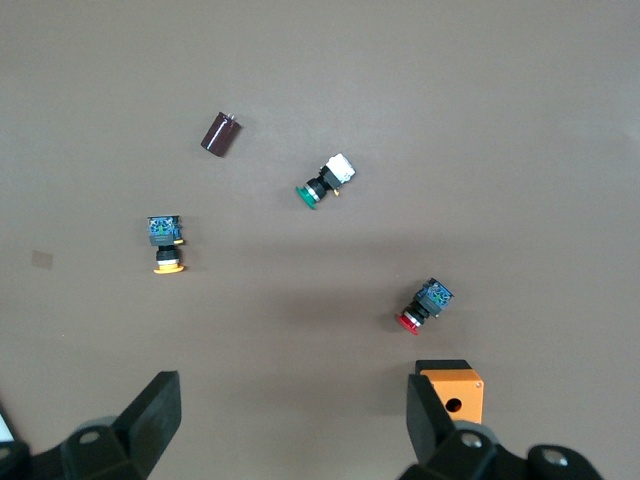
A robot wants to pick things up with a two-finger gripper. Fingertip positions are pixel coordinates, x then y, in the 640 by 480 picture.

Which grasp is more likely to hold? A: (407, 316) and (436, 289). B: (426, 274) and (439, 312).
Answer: B

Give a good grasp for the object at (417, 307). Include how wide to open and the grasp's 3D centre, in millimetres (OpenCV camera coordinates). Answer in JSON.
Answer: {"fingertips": [[403, 283], [442, 320]], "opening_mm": 79, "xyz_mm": [144, 86, 551]}

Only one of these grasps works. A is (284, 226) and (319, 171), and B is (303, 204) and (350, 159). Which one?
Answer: B

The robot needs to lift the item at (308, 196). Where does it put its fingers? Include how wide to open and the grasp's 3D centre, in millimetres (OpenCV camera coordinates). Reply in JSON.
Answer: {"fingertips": [[313, 166], [341, 199]], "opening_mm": 59, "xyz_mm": [7, -80, 526]}

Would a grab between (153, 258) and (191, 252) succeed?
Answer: Yes

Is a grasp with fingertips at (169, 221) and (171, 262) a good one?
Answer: No

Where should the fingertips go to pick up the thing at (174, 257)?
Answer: [[146, 251], [198, 237]]

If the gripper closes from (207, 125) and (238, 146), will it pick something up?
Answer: Yes

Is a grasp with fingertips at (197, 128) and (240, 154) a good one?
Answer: Yes

